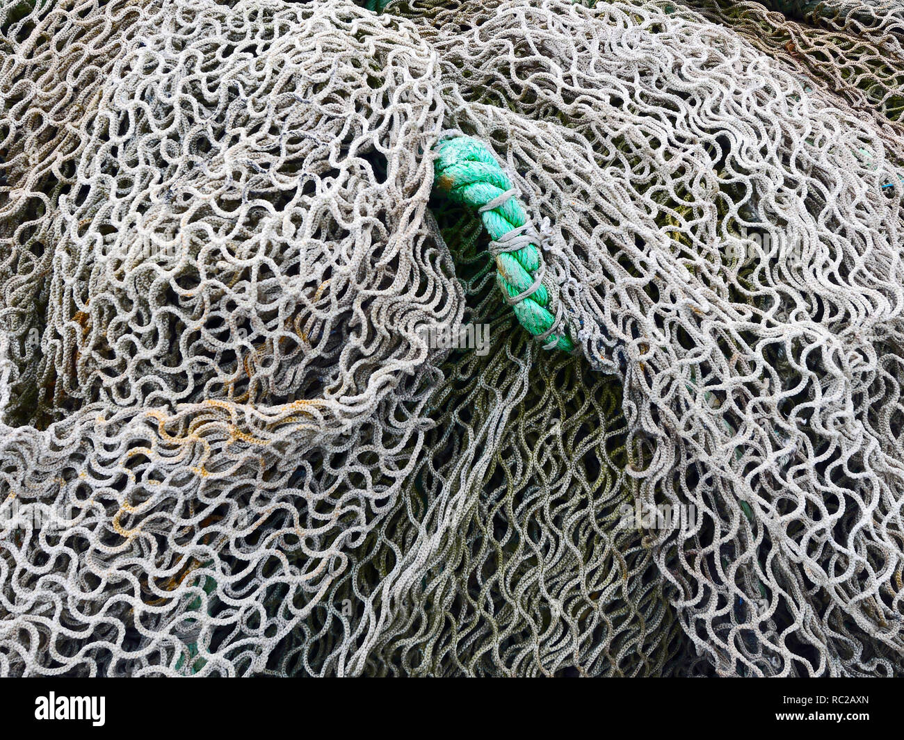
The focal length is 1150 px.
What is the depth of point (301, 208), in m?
0.76
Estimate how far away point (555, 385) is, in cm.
81.9
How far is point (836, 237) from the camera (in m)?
0.81
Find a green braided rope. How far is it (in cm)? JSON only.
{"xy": [512, 267], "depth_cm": 77.3}
